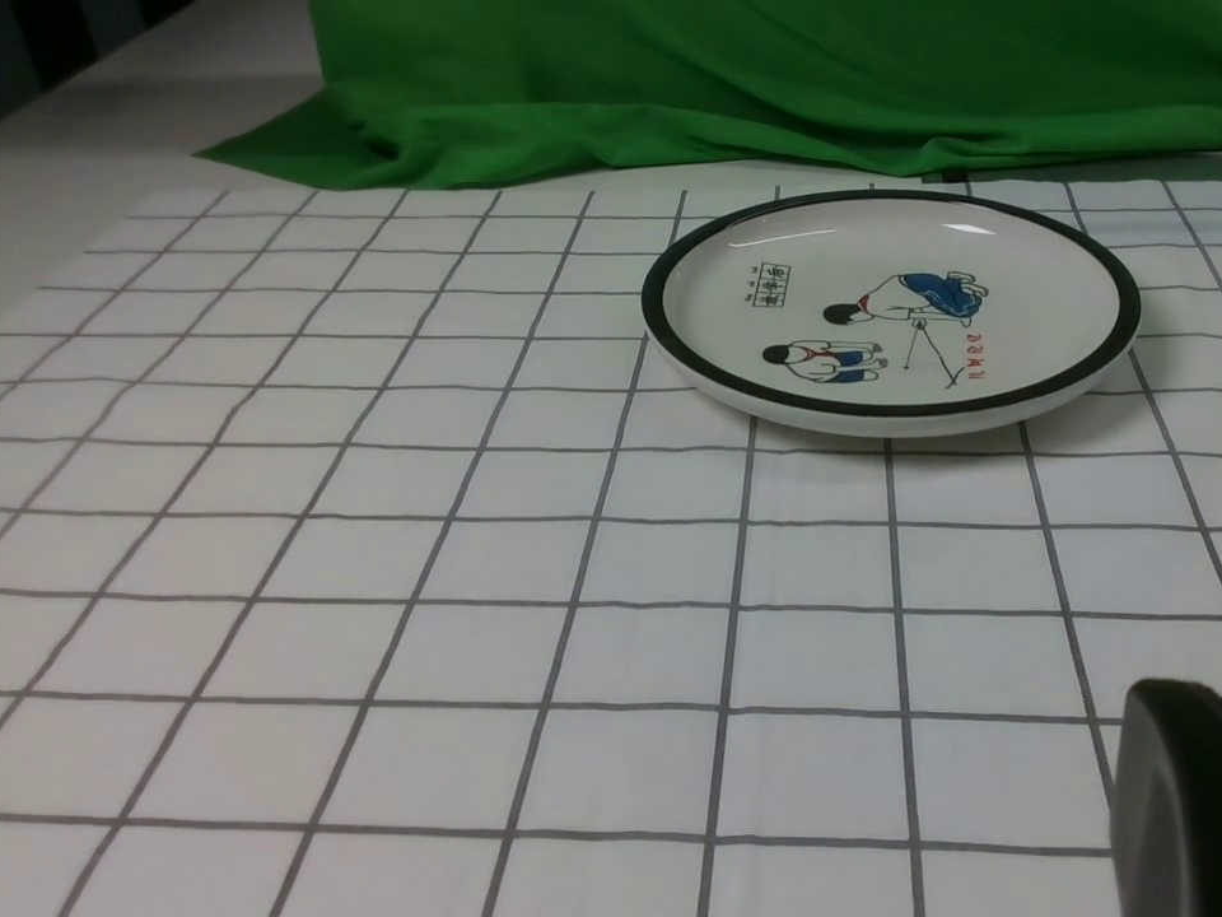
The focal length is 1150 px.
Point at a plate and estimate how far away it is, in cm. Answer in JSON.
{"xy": [870, 313], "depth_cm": 46.2}
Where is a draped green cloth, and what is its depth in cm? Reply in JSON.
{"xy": [485, 91], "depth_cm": 61.6}
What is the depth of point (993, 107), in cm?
59.5
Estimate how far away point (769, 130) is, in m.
0.603
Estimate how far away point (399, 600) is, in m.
0.340
